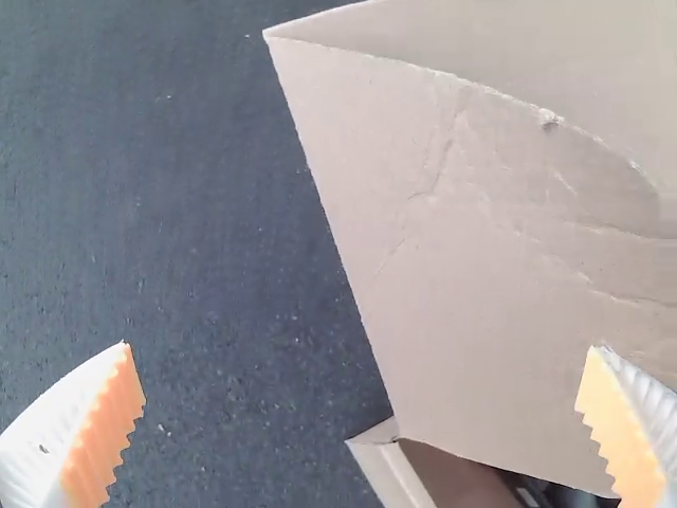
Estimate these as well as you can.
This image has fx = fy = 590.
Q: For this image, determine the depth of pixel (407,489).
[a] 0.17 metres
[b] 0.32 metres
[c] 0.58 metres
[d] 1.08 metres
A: [a] 0.17 metres
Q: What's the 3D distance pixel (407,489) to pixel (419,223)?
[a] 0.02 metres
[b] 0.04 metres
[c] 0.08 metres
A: [c] 0.08 metres
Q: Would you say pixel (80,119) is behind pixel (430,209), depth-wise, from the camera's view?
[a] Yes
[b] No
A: [a] Yes
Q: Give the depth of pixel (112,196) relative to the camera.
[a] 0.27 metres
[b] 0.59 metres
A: [a] 0.27 metres
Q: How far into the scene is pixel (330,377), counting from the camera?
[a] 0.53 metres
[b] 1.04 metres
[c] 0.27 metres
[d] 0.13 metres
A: [c] 0.27 metres
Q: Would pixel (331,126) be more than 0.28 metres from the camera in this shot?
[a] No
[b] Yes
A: [a] No
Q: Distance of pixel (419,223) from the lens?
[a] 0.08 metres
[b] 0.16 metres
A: [b] 0.16 metres
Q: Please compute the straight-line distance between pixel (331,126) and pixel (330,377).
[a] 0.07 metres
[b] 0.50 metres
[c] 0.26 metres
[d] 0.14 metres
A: [d] 0.14 metres
